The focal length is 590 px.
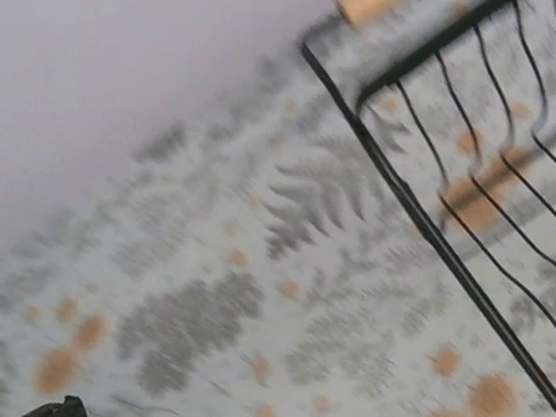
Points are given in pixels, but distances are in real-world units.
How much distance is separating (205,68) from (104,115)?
0.328ft

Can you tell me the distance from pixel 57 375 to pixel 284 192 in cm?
23.9

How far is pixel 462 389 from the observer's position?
0.367 meters

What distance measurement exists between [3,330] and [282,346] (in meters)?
0.275

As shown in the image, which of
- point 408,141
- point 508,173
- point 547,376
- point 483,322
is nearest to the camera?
point 547,376

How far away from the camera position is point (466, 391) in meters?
0.365

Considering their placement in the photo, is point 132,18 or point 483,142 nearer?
point 483,142

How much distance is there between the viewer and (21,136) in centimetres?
53.0

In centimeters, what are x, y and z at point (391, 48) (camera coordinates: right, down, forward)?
(10.4, -14.5, 52.9)

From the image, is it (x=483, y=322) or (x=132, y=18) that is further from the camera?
(x=132, y=18)

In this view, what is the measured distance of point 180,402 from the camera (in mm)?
448

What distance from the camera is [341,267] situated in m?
0.446

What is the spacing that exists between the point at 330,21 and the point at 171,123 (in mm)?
185

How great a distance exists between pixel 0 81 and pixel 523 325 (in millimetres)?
431

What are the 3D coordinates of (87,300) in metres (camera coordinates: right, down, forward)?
(-0.162, 0.080, 0.534)

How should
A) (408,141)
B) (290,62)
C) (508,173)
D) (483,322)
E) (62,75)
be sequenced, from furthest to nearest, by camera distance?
(290,62), (62,75), (408,141), (508,173), (483,322)

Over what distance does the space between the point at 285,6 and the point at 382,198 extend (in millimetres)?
221

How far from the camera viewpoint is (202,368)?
45.4cm

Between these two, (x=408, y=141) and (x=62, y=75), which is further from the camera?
(x=62, y=75)

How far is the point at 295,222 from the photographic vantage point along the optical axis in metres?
0.482

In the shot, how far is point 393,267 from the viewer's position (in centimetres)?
42.8

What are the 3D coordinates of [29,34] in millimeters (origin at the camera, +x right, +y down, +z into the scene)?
(-186, -132, 474)

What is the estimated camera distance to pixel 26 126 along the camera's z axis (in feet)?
1.719
